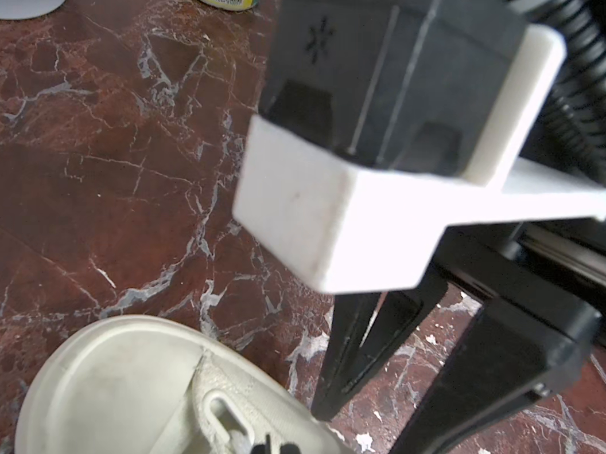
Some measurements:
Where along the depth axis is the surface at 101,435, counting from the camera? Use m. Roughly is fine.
about 0.12 meters
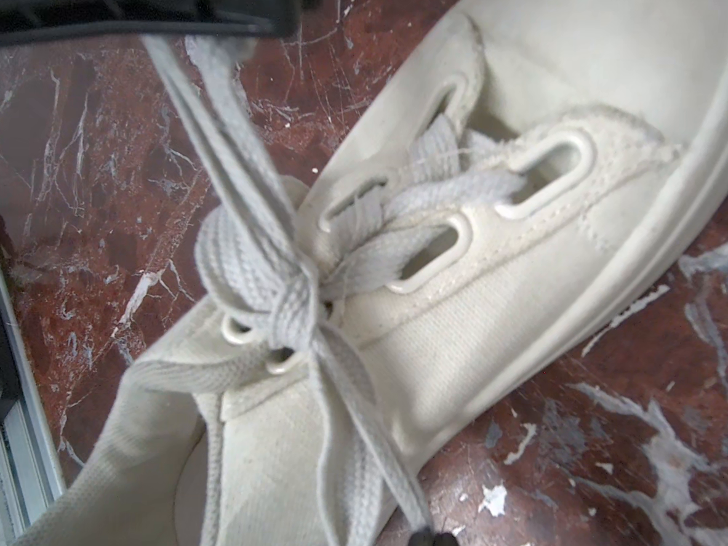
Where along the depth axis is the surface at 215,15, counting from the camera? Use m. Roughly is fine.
about 0.08 meters
